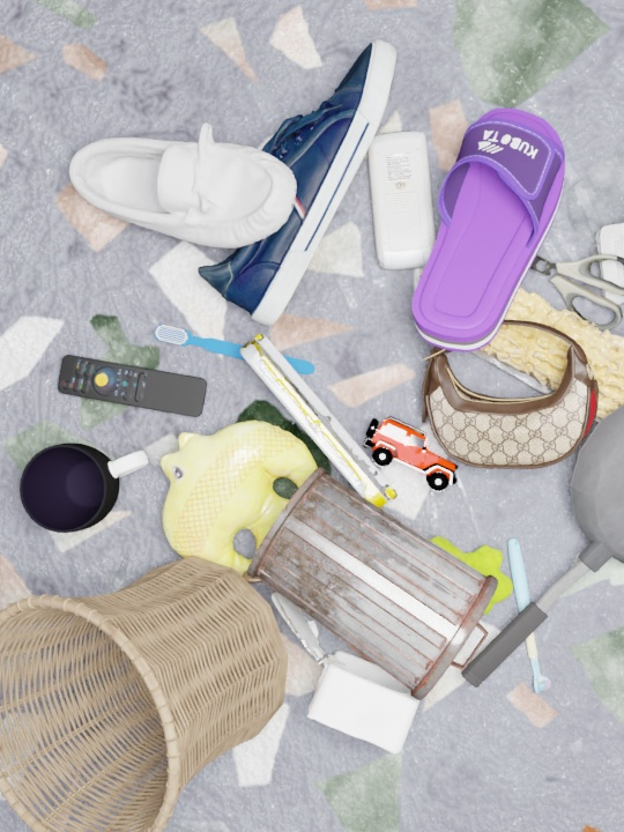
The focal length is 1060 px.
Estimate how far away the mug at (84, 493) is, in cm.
103.2
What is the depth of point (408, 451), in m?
1.018
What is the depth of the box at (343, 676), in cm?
101.8
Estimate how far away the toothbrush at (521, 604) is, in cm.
105.3
